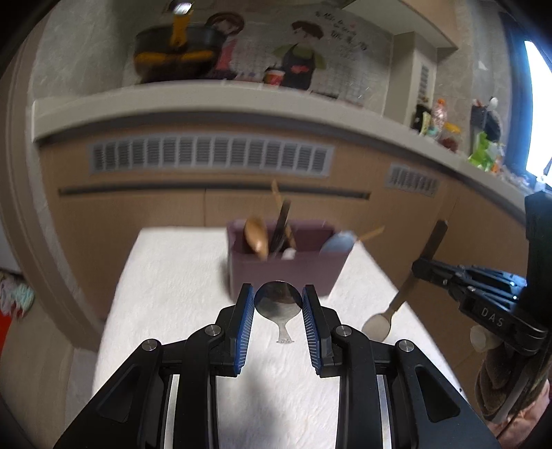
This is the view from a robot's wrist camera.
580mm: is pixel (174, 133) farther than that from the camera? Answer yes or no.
No.
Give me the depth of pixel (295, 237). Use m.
0.364m.
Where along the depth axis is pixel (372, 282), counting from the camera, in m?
0.419m.
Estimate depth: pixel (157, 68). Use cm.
39.5cm.
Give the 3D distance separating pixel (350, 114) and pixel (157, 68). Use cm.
54.6cm.
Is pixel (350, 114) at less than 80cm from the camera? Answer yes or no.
Yes.
